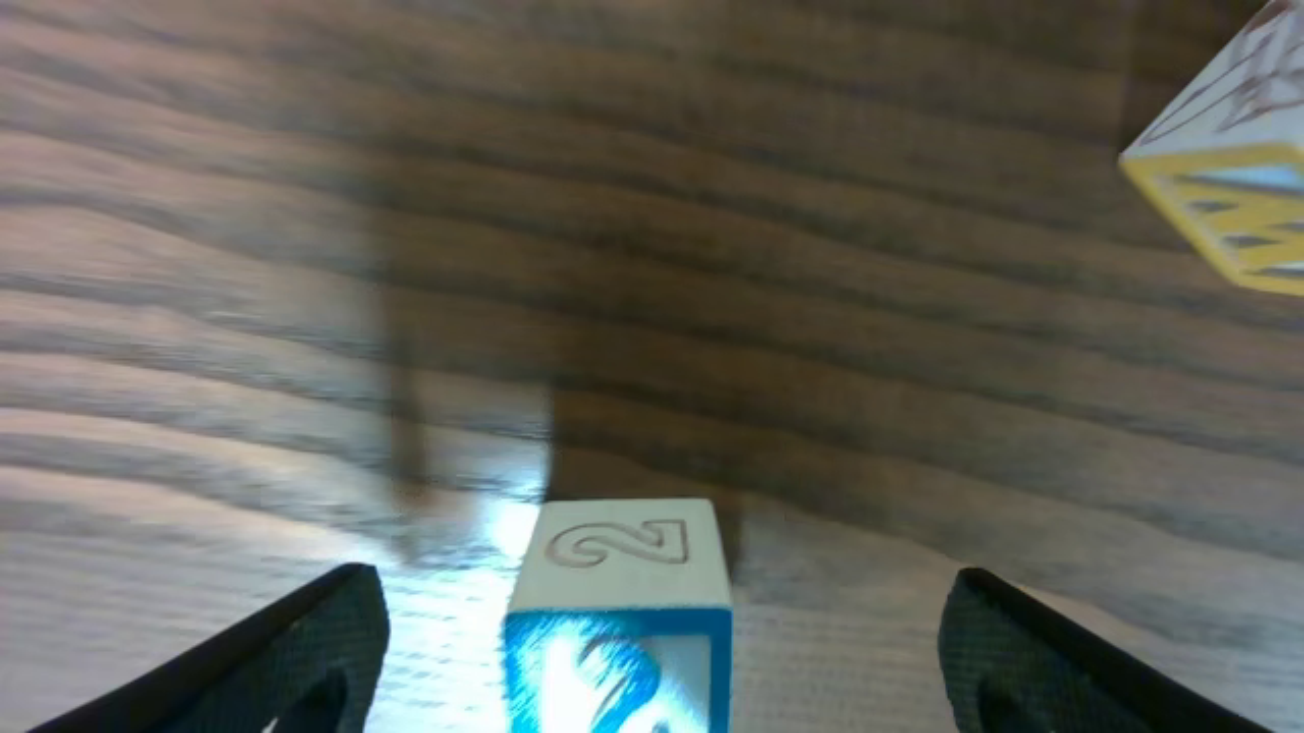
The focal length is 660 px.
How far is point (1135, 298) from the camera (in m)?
0.103
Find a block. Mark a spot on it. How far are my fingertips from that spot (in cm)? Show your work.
Where the fingertips would meet: pixel (651, 601), depth ≈ 9.5 cm
Block: pixel (618, 628), depth ≈ 8.1 cm
Ahead = object depth - fingertip depth = 8.1 - 9.5 = -1.4 cm
Right of the fingertips ≈ -0.4 cm
Down from the fingertips ≈ -0.2 cm
Straight-line distance = √(ahead² + right² + down²) = √((-1.4)² + (-0.4)² + (-0.2)²) = 1.5 cm
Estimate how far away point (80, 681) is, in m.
0.119
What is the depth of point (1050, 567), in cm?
11.5
